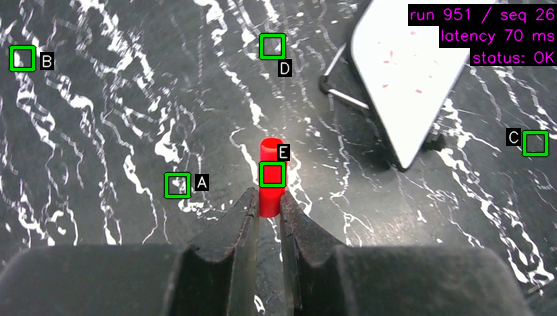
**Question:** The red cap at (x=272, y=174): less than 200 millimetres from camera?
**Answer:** yes

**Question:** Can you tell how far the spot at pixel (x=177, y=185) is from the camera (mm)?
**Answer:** about 358 millimetres

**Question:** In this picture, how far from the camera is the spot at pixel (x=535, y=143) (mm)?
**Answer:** about 357 millimetres

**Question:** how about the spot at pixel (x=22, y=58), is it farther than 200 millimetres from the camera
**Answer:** yes

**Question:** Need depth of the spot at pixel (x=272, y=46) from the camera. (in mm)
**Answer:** about 386 millimetres

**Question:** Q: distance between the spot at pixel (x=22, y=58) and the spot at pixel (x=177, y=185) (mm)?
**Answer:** about 289 millimetres

